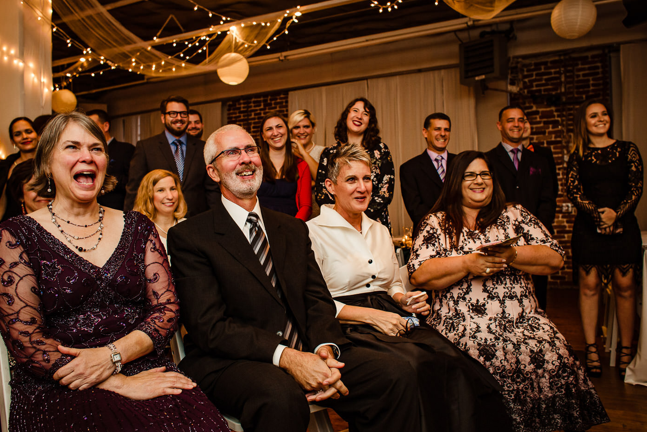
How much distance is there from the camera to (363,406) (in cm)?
173

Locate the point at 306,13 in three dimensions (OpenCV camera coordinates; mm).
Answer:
(-235, -2736, 6753)

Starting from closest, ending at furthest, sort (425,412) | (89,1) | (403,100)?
(425,412), (89,1), (403,100)

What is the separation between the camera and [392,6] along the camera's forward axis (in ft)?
21.8

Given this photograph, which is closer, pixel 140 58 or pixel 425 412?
pixel 425 412

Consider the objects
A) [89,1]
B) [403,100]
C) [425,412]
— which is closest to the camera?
[425,412]

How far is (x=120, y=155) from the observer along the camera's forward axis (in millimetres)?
4462

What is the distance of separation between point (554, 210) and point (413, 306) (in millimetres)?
2438

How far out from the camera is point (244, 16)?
6.67 metres

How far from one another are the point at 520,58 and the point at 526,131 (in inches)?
141

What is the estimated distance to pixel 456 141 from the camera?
7.65m

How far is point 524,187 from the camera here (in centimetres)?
408

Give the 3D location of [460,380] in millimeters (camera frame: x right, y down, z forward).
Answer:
(505, 606, 1839)

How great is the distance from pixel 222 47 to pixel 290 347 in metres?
4.52

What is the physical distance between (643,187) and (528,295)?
17.4ft

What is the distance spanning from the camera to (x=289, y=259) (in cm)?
199

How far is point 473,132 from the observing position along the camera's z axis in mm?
7523

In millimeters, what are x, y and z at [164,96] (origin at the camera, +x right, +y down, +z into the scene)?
(-3211, -2399, 10029)

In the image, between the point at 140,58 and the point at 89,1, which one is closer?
the point at 89,1

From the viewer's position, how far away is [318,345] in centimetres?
186

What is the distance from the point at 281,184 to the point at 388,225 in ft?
2.78

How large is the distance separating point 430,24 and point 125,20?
167 inches

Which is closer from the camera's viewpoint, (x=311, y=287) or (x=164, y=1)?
(x=311, y=287)
